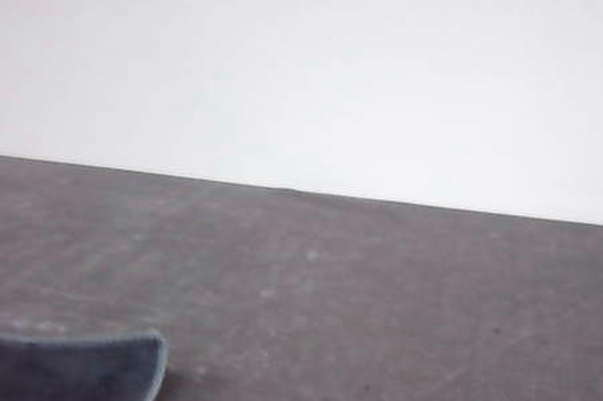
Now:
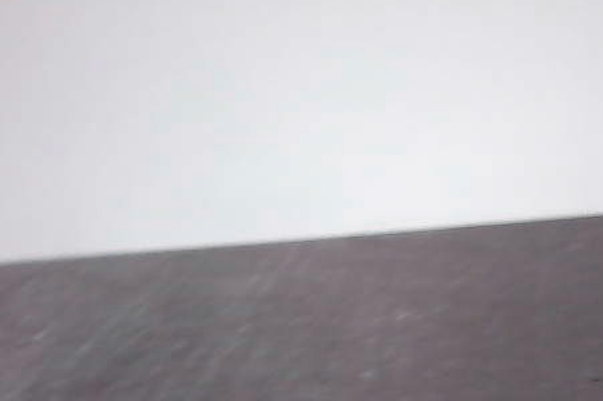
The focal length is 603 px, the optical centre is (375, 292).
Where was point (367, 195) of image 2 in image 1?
[299, 149]
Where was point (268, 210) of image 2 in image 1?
[192, 143]
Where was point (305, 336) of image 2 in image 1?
[206, 253]
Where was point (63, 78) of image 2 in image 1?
out of view
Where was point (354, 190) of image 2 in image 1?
[288, 140]
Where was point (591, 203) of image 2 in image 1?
[514, 203]
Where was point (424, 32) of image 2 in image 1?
out of view
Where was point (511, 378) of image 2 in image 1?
[414, 317]
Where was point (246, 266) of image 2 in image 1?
[155, 191]
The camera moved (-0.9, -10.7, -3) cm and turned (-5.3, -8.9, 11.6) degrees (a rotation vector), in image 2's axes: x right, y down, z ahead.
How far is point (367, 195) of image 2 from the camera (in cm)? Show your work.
Same point in image 1: (299, 149)
Lens distortion: small
Without the rotation = (299, 149) rotated by (5.3, 8.9, -11.6) degrees = (359, 100)
Parallax in y = 100 - 195 = -95 px
Pixels from centre = 100 - 292 = -192 px
Depth = (focal length * move down - pixels from centre * move ahead) / parallax = (603 * (-10.7) - (-192) * (-3)) / (-95) = (-6452.1 - 576) / (-95) = -7028.1 / (-95) = 74.0 cm
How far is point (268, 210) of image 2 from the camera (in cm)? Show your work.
Same point in image 1: (192, 143)
Lens distortion: small
Without the rotation = (192, 143) rotated by (5.3, 8.9, -11.6) degrees = (256, 120)
Parallax in y = 120 - 210 = -90 px
Pixels from centre = 120 - 292 = -172 px
Depth = (focal length * move down - pixels from centre * move ahead) / parallax = (603 * (-10.7) - (-172) * (-3)) / (-90) = (-6452.1 - 516) / (-90) = -6968.1 / (-90) = 77.4 cm
